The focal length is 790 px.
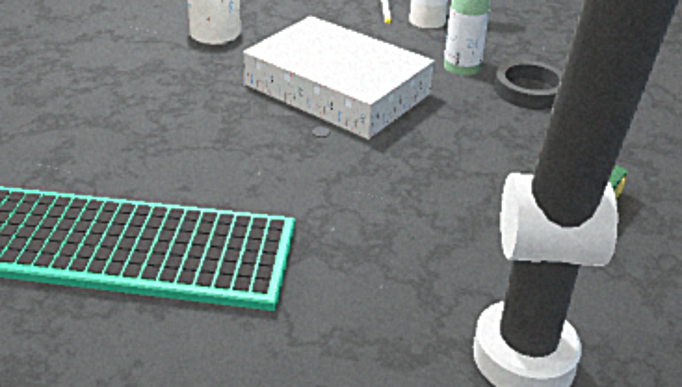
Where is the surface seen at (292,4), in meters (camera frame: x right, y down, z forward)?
(-0.087, -0.331, 1.363)

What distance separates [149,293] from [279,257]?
0.137 metres

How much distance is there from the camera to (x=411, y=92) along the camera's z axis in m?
1.085

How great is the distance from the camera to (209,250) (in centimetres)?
83.1

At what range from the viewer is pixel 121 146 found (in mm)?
1001

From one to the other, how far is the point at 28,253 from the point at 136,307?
13.5 cm

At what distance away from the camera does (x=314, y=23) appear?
1.183 m

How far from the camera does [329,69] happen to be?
1070 millimetres

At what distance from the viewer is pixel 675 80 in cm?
119.5

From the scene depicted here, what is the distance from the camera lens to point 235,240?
845 millimetres

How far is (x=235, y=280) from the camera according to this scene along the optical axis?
0.799 meters

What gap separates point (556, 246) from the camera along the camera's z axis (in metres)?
0.633

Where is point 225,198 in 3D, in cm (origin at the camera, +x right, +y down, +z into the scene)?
(-13.7, 0.5, 92.8)

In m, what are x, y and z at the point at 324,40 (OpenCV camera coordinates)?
(-0.026, -0.224, 1.140)
